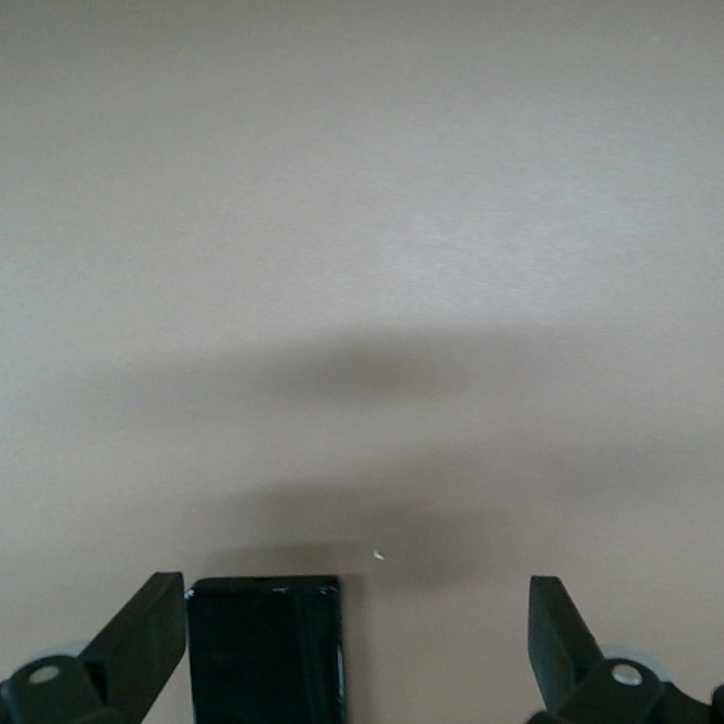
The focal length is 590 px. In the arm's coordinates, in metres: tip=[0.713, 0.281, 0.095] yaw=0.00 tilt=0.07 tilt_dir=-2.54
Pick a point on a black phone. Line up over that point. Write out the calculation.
Black phone: at (264, 634)
Spot straight below the gripper: (385, 477)
Error right in the image ≈ -0.056 m
Error up in the image ≈ -0.070 m
Image right, in the arm's axes = (cos(yaw), sin(yaw)) = (cos(0.00), sin(0.00)) = (1.000, 0.000)
Image up, in the arm's axes = (-sin(yaw), cos(yaw)) = (0.000, 1.000)
Move = error right × image right + error up × image up = -0.056 × (1.000, 0.000) + (-0.070) × (0.000, 1.000) = (-0.056, -0.070) m
Target = tip + move = (0.713, 0.281) + (-0.056, -0.070) = (0.657, 0.211) m
Length of the move = √((-0.056)² + (-0.070)²) = 0.090 m
Already lined up (within 0.02 m)? 0.090 ≥ 0.02, so no
